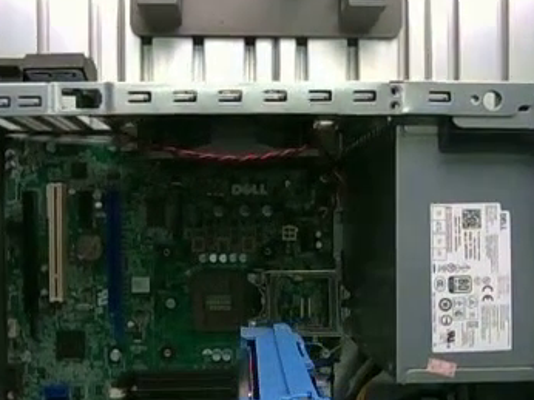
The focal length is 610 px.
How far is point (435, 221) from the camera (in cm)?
31.8
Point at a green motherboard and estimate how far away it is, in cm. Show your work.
Pixel: (144, 255)
Endpoints: (8, 299), (340, 299)
Span in pixels = 340 - 8 = 332 px
Real span ≈ 24.5 cm
Depth = focal length × real span / span in pixels = 610 × 24.5 / 332 = 45.0 cm
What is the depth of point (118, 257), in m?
0.448
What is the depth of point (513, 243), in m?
0.319
